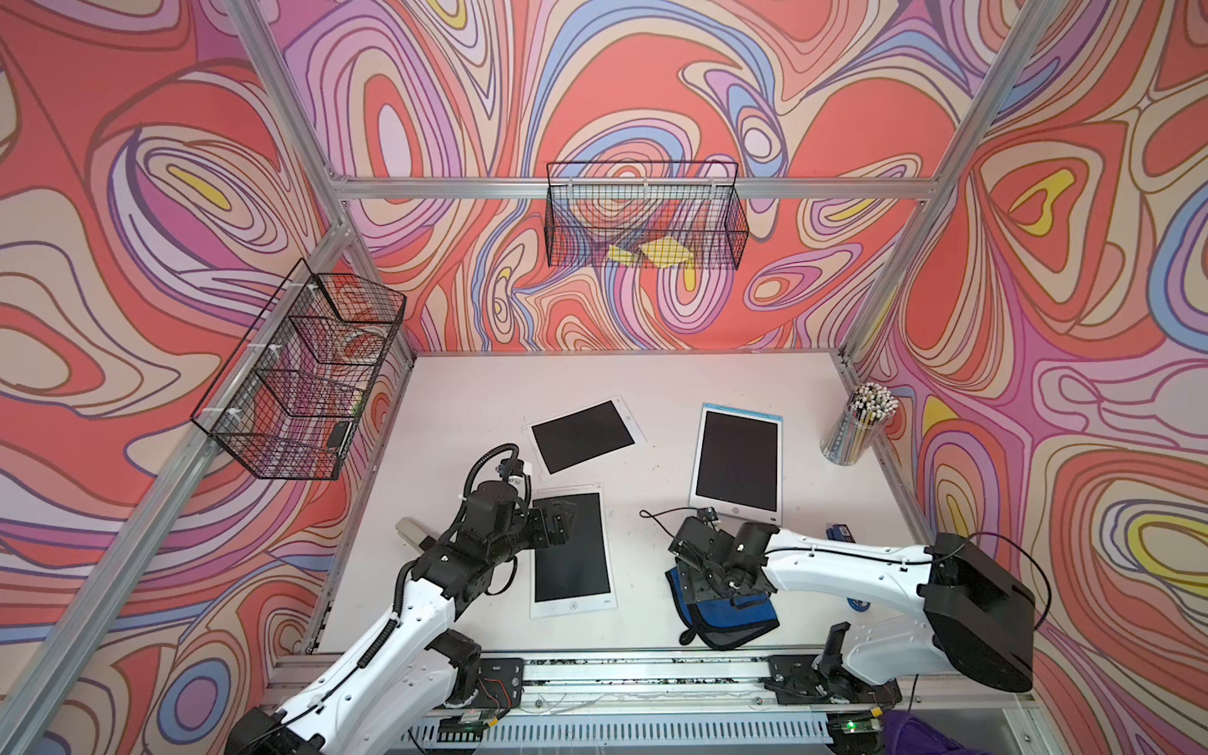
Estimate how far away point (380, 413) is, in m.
1.14
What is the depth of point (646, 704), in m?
0.74
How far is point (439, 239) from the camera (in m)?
1.02
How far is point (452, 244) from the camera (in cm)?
102.9
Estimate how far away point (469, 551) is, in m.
0.62
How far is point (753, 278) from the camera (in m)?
1.11
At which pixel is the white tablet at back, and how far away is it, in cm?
(591, 433), 107.3 cm
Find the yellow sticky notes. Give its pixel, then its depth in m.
(664, 252), 0.930 m
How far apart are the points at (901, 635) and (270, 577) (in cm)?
93.9
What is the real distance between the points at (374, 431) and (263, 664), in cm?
49.9
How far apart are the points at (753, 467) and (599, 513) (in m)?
0.35
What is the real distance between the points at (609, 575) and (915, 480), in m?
0.71
